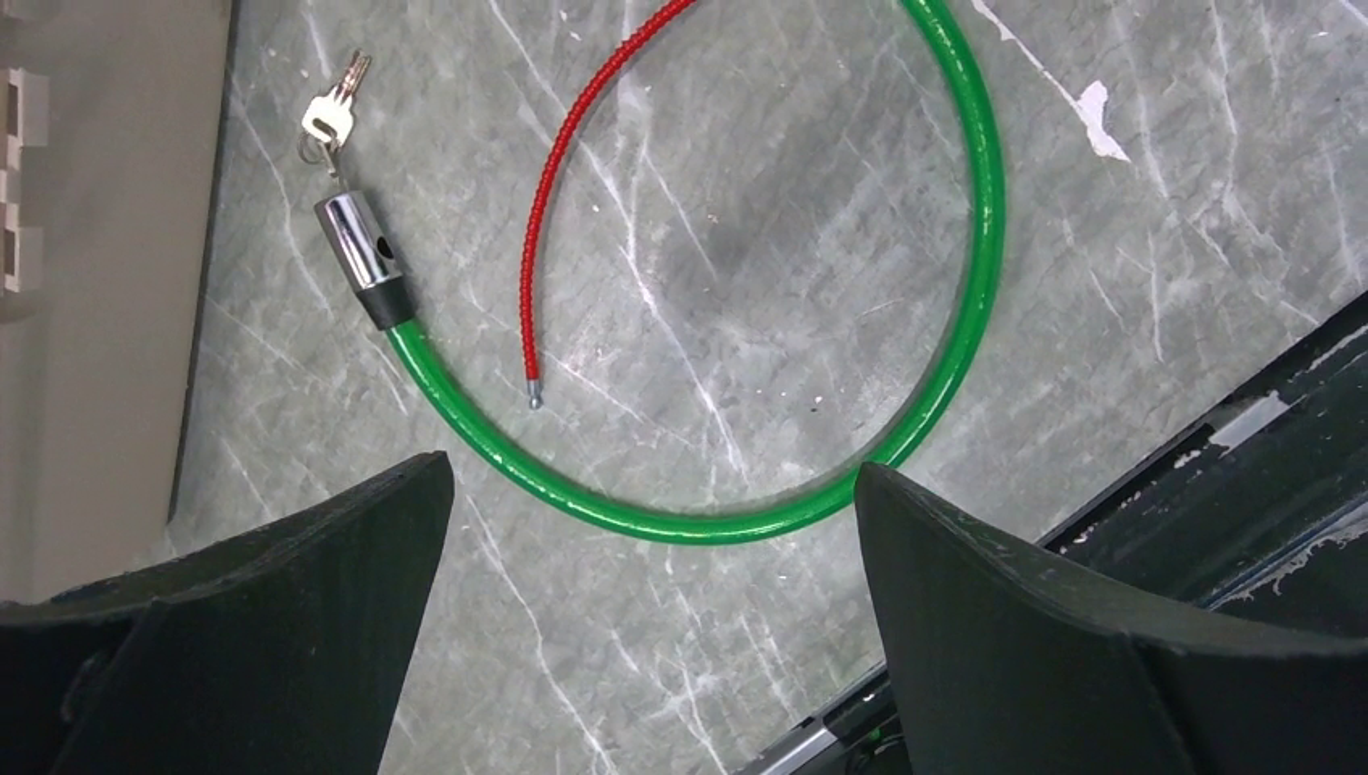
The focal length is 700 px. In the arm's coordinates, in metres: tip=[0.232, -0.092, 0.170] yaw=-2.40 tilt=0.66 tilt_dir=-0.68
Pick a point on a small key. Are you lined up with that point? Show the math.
Small key: at (329, 120)
Going straight down, the gripper lands at: (712, 345)
Error right in the image ≈ -0.166 m
Error up in the image ≈ 0.094 m
Image right, in the arm's axes = (cos(yaw), sin(yaw)) = (cos(-2.40), sin(-2.40)) = (-0.737, -0.675)
Image up, in the arm's axes = (-sin(yaw), cos(yaw)) = (0.675, -0.737)
Move = error right × image right + error up × image up = -0.166 × (-0.737, -0.675) + 0.094 × (0.675, -0.737) = (0.186, 0.043) m
Goal = tip + move = (0.232, -0.092) + (0.186, 0.043) = (0.418, -0.049) m
Length of the move = √(0.186² + 0.043²) = 0.191 m
Lined up (within 0.02 m)? 0.191 ≥ 0.02, so no
